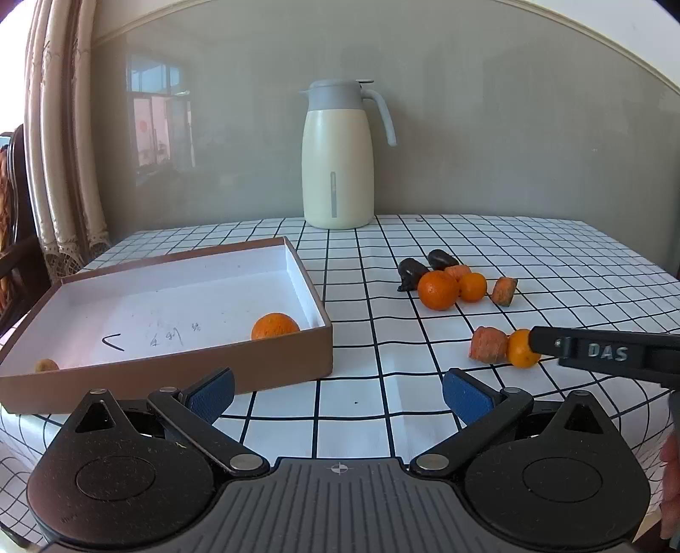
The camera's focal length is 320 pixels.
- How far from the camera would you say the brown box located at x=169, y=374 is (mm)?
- I'd estimate 194mm.
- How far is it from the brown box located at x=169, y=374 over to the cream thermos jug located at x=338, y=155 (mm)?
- About 433mm.
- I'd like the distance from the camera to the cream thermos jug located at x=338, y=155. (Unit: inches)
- Close to 19.5in.
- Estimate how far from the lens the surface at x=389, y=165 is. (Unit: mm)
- Depth: 615mm.
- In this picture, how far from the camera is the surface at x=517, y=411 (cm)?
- It's roughly 7.8cm from the lens.
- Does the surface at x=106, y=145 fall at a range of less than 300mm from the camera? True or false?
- False
